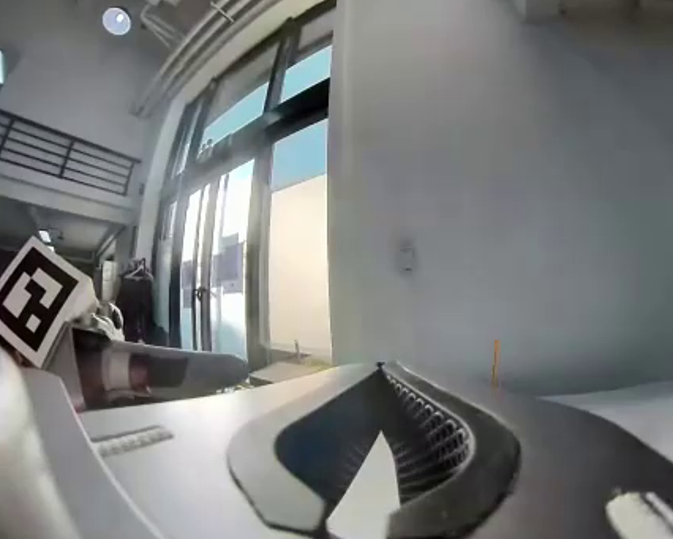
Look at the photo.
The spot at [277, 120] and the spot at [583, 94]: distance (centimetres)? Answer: I'd say 209.4 centimetres.
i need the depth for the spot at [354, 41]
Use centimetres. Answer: The depth is 116.9 centimetres.
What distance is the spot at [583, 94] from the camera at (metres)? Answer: I'd say 0.476 metres.
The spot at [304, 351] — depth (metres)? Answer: Somewhere near 1.574 metres.
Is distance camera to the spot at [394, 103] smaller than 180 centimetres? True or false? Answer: true
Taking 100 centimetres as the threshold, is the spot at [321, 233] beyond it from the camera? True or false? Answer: true
